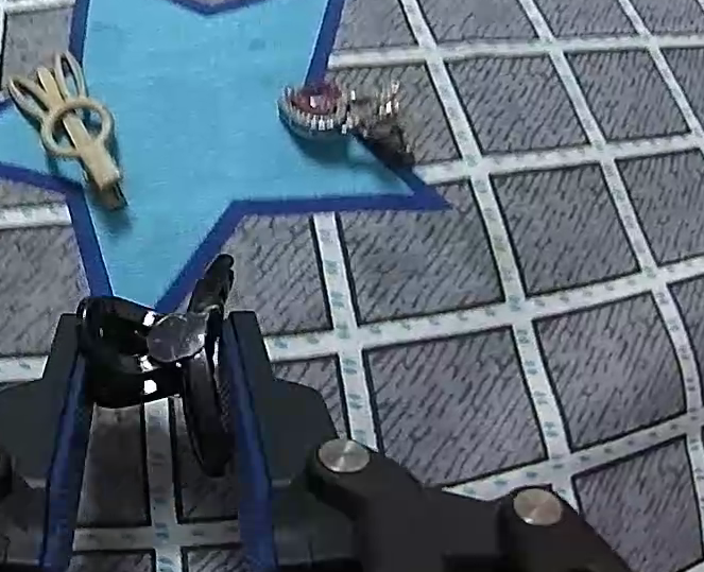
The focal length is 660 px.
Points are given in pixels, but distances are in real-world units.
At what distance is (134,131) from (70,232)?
3.3cm

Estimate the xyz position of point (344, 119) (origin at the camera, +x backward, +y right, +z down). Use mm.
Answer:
(-160, -1, -41)

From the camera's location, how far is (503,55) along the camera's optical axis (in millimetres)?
186

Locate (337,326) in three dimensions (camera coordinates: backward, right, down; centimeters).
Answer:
(-14.7, -0.3, 0.9)

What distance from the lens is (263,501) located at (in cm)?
7.5

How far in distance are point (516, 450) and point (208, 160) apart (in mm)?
102

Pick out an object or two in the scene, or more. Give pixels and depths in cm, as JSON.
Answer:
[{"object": "black wristwatch", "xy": [171, 349], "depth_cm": 10.7}]

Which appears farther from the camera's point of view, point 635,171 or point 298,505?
point 635,171

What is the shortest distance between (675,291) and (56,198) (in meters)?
0.16

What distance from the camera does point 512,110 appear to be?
0.583ft

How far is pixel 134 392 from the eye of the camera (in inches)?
4.26

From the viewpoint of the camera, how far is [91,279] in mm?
142

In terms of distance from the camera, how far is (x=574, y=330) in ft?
0.51

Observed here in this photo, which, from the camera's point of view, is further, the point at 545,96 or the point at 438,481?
the point at 545,96

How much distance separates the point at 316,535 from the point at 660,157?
0.16 m

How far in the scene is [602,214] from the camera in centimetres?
16.9

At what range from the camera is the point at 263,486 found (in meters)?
0.08
